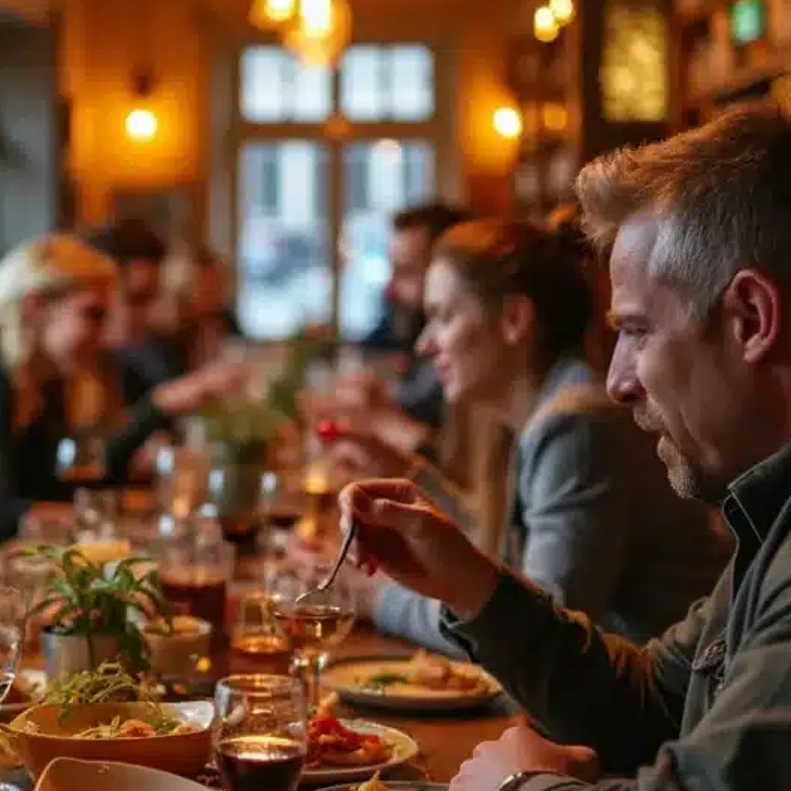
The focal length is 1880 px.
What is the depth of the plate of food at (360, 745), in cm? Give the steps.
Edges: (309, 745), (419, 745)
Real span ≈ 12.7 cm
Span in the image = 419 − 309 = 110 px
Depth = focal length × real span ÷ span in the image = 1880 × 12.7 ÷ 110 = 217.1 cm
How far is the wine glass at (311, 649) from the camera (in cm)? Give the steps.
Edges: (312, 585), (312, 714)
Real span ≈ 16.0 cm
Span in the image = 714 − 585 = 129 px
Depth = focal length × real span ÷ span in the image = 1880 × 16.0 ÷ 129 = 233.2 cm
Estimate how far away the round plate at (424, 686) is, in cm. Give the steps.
Edges: (323, 685), (498, 685)
Real span ≈ 23.4 cm
Span in the image = 498 − 323 = 175 px
Depth = focal length × real span ÷ span in the image = 1880 × 23.4 ÷ 175 = 251.4 cm
